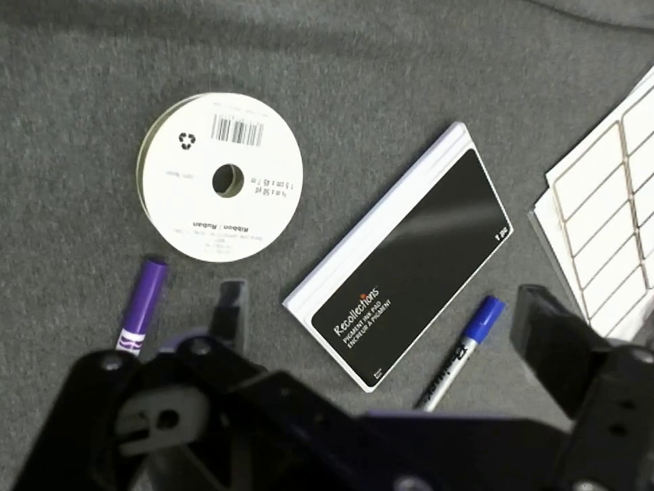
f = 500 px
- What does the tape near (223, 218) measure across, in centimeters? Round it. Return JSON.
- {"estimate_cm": 10}
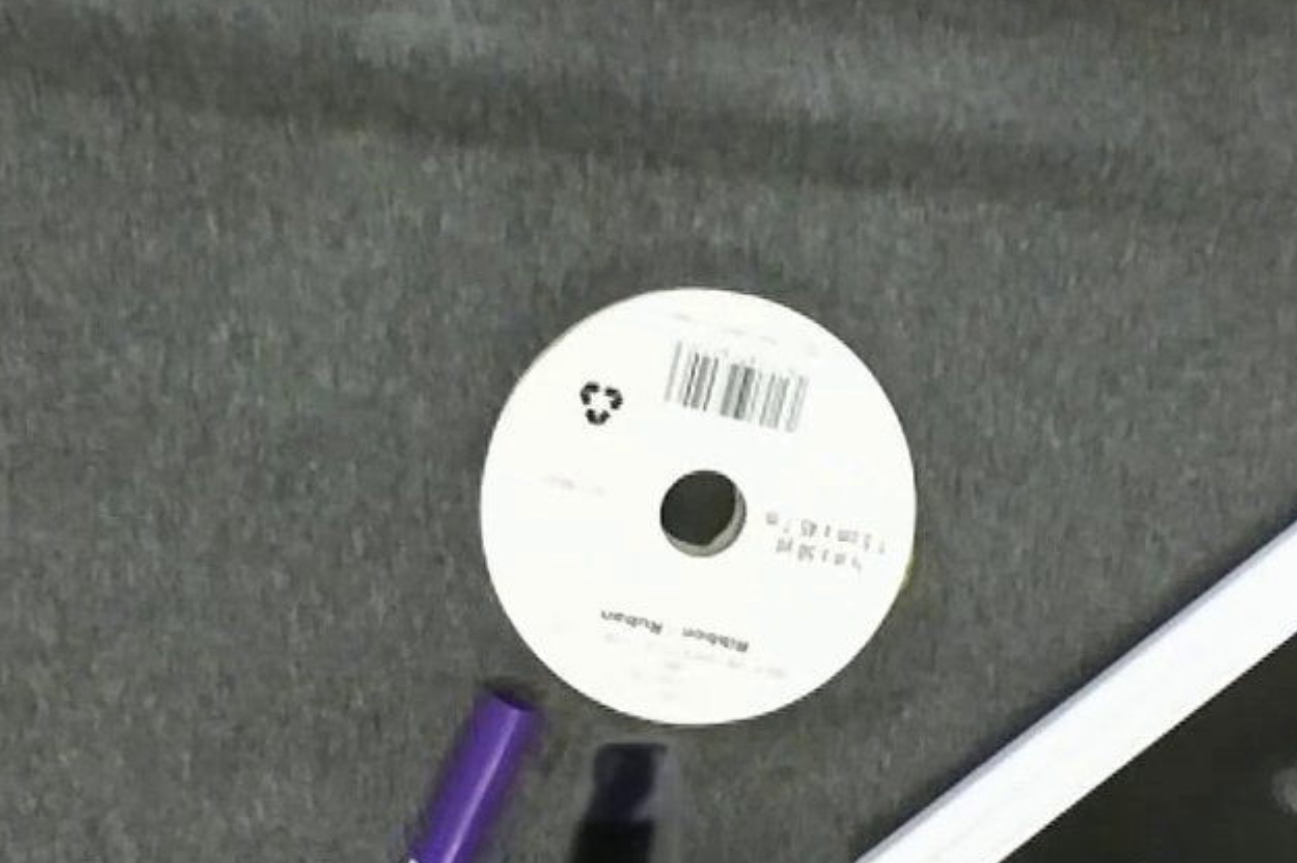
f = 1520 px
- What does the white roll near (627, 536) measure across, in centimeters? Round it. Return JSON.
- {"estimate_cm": 10}
